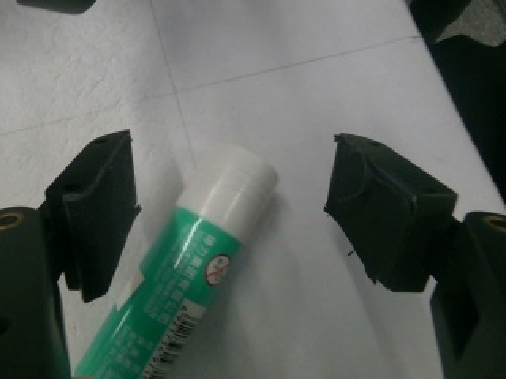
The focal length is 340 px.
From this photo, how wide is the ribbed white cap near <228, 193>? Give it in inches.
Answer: 0.9in
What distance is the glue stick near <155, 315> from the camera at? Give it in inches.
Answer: 3.7in
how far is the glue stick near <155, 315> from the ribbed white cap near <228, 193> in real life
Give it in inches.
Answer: 1.6in
